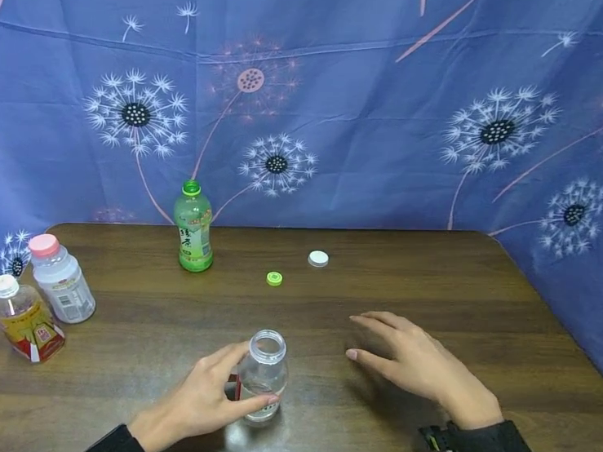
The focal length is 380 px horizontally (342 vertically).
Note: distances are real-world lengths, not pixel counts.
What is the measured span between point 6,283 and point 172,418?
284mm

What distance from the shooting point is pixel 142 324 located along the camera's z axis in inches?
23.24

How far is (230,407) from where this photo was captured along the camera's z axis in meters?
0.411

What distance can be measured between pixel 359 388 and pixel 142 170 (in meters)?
0.560

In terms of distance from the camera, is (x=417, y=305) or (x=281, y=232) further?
(x=281, y=232)

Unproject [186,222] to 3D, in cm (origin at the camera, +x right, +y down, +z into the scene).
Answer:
(-19.5, -0.8, 62.1)

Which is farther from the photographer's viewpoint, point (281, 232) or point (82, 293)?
point (281, 232)

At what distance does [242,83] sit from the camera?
0.591m

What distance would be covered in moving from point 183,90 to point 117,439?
1.795 ft

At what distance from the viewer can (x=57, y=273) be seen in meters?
0.489

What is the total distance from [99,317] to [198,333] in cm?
17.9

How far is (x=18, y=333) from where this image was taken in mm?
445

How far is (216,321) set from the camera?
0.624 metres

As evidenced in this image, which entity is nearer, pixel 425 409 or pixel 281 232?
pixel 425 409

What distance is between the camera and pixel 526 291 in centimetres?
80.9

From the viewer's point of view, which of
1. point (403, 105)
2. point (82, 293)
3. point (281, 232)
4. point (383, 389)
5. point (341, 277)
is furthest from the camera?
point (281, 232)

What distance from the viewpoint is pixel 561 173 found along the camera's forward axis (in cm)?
78.9

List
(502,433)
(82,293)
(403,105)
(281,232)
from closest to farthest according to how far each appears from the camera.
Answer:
(502,433), (82,293), (403,105), (281,232)

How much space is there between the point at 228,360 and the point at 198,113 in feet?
1.405

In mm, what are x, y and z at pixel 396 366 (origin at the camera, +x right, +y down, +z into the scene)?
(111, 188, 486)

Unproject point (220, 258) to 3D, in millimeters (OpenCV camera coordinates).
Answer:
(-167, 73, 770)

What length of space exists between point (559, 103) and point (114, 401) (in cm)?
85.9

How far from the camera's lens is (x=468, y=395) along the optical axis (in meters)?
0.453
